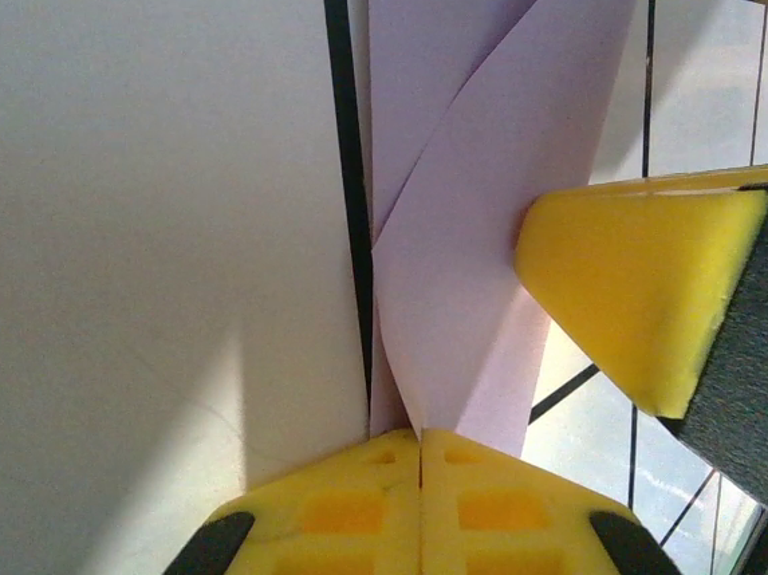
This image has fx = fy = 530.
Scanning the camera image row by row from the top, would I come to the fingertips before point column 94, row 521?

yes

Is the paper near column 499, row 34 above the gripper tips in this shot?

yes

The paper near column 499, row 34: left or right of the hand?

right

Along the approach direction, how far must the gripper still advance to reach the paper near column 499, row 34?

approximately 0.035 m

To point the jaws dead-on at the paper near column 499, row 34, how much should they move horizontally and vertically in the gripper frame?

right by 0.015 m, up by 0.067 m

